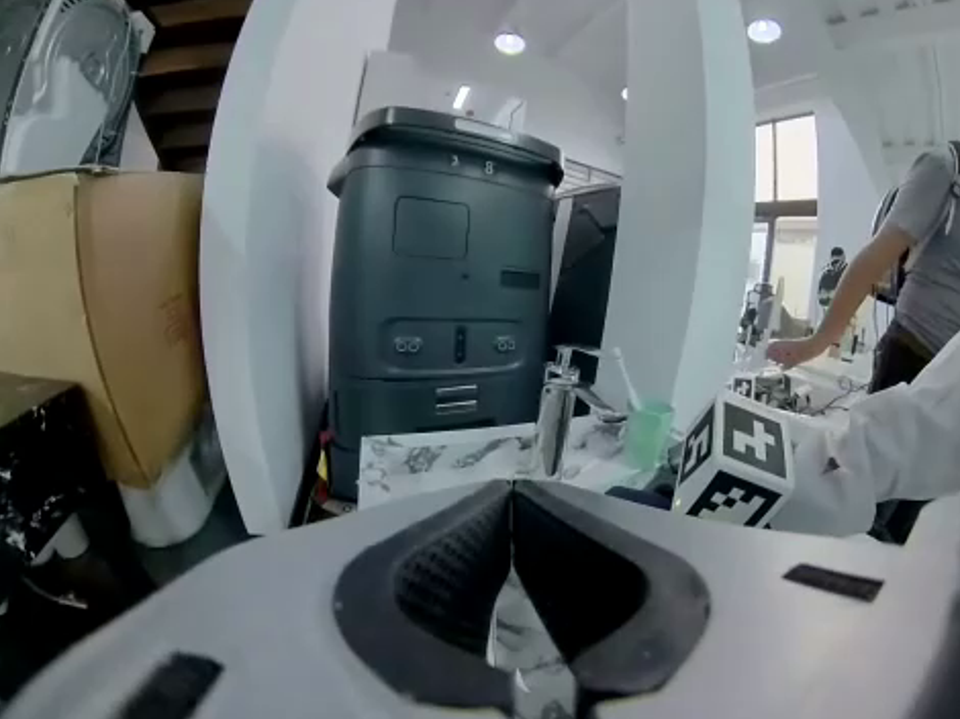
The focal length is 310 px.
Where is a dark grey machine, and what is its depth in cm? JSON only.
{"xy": [448, 301], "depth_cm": 64.9}
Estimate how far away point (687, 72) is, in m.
0.46
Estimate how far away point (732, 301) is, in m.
0.56
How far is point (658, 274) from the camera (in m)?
0.58
